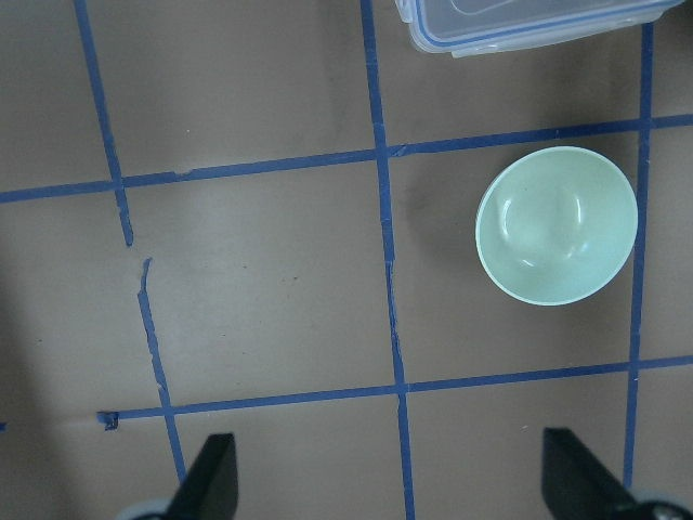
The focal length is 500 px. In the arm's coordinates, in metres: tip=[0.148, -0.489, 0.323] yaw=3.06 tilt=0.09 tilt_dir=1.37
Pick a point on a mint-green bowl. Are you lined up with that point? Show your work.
Mint-green bowl: pixel (557, 217)
Spot straight below the gripper: (365, 252)
Error right in the picture ≈ 0.179 m
Error up in the picture ≈ 0.031 m
Picture right, in the arm's axes = (cos(yaw), sin(yaw)) = (cos(3.06), sin(3.06)) = (-0.997, 0.082)
Picture up, in the arm's axes = (-sin(yaw), cos(yaw)) = (-0.082, -0.997)
Move = error right · picture right + error up · picture up = 0.179 · (-0.997, 0.082) + 0.031 · (-0.082, -0.997) = (-0.181, -0.016) m
Target = tip + move = (0.148, -0.489) + (-0.181, -0.016) = (-0.033, -0.505) m
Distance to move = √((-0.181)² + (-0.016)²) = 0.182 m
Lined up (within 0.02 m)? 0.182 ≥ 0.02, so no
